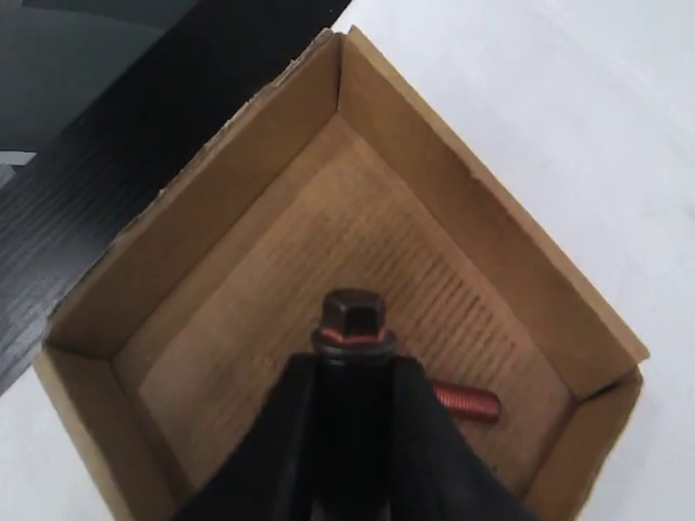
hey which is further back, the spot at (457, 460) or the spot at (585, 128)
Reply in plain English. Probably the spot at (585, 128).
Which one is closer to the lens, the cardboard box at (456, 206) or the spot at (427, 502), in this image? Reply in plain English. Looks like the spot at (427, 502).
Camera distance of the spot at (298, 48)? Give it in centimeters. Reply in plain English. Roughly 26.2 centimetres from the viewpoint.
Does the spot at (336, 172) lie beyond 60 centimetres of the camera? Return a boolean. false
What depth does the camera see the spot at (652, 208) at? Give it in centimeters. Reply in plain English. Its depth is about 23.3 centimetres.
So how far away from us is the spot at (98, 160) in this picture? Give it in centimeters. Reply in plain English. Somewhere near 24.0 centimetres.
